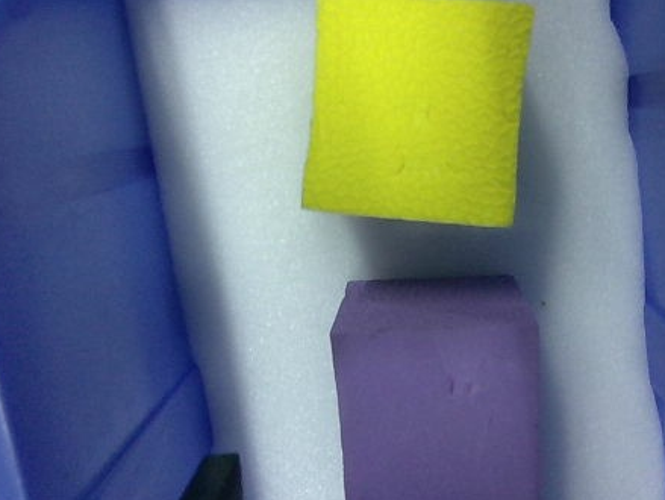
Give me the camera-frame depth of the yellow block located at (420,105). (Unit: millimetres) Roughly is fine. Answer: Close to 186 mm.
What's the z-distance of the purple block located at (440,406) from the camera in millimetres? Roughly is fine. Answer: About 204 mm.
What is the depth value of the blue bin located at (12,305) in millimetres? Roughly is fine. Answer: Depth: 173 mm.
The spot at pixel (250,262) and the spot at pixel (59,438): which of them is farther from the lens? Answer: That would be the spot at pixel (250,262).
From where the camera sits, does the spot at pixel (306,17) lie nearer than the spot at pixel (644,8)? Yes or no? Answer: no
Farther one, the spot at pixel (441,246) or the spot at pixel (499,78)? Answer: The spot at pixel (441,246) is the more distant one.
